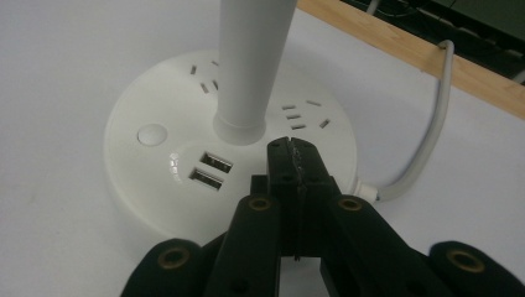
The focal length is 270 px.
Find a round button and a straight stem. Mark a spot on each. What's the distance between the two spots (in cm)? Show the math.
Round button: at (152, 134), depth ≈ 11.6 cm
Straight stem: at (250, 61), depth ≈ 8.7 cm
Gap in the image plane ≈ 4.9 cm
Depth gap = 11.6 - 8.7 = 2.9 cm
Total distance = √(gap in the image plane² + depth gap²) = √(4.9² + 2.9²) = 5.7 cm
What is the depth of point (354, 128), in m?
0.180
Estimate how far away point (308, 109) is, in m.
0.140
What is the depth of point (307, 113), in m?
0.138
